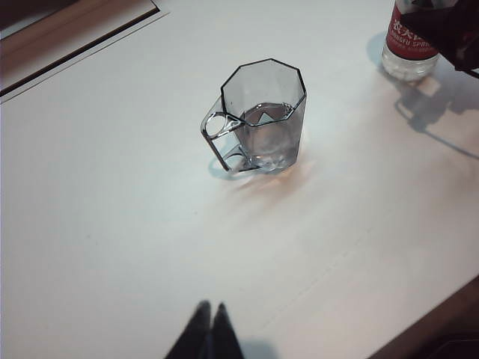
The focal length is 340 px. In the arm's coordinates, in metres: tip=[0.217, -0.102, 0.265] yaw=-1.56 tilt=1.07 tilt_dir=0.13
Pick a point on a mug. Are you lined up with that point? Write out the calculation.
Mug: pixel (264, 112)
Spot straight below the gripper: below the picture
Offset right in the picture ≈ -0.011 m
Offset up in the picture ≈ 0.254 m
Picture right, in the arm's axes = (cos(yaw), sin(yaw)) = (cos(-1.56), sin(-1.56)) = (0.011, -1.000)
Picture up, in the arm's axes = (-sin(yaw), cos(yaw)) = (1.000, 0.011)
Move = offset right · picture right + offset up · picture up = -0.011 · (0.011, -1.000) + 0.254 · (1.000, 0.011) = (0.254, 0.014) m
Target = tip + move = (0.217, -0.102) + (0.254, 0.014) = (0.471, -0.088) m
Distance to move = √(0.254² + 0.014²) = 0.254 m
Lined up (within 0.02 m)? 0.254 ≥ 0.02, so no
